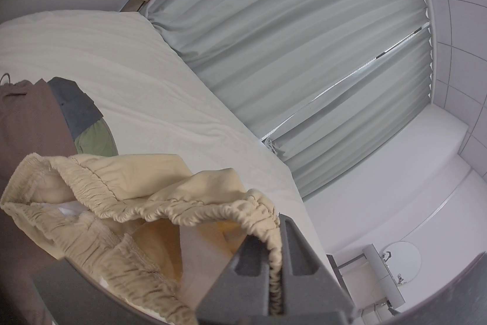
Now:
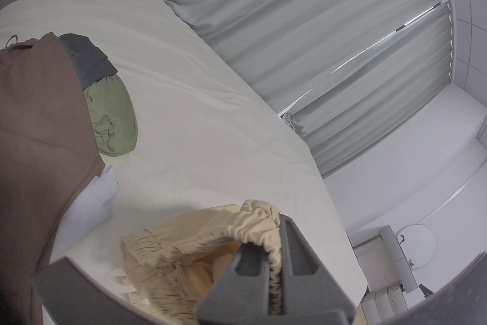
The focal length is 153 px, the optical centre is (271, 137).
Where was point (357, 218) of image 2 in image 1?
[341, 239]
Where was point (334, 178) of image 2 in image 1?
[316, 200]
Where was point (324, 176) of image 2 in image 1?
[305, 199]
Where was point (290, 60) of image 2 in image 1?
[272, 88]
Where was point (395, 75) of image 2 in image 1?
[374, 100]
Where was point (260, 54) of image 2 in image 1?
[244, 82]
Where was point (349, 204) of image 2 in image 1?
[331, 225]
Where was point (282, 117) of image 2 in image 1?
[264, 142]
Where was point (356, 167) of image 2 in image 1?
[338, 188]
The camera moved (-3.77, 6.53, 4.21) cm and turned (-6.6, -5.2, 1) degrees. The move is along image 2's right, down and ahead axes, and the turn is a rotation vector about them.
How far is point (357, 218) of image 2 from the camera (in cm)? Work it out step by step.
In image 1: (341, 239)
Lens distortion: too large to triangulate
Depth by eye ~ 178.4 cm
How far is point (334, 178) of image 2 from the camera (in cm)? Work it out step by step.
In image 1: (316, 200)
Lens distortion: small
Without the rotation = (316, 200) rotated by (6.6, 5.2, -1) degrees = (330, 181)
Disparity in x = 330 - 334 = -4 px, too small to triangulate
Depth by eye ~ 214.0 cm
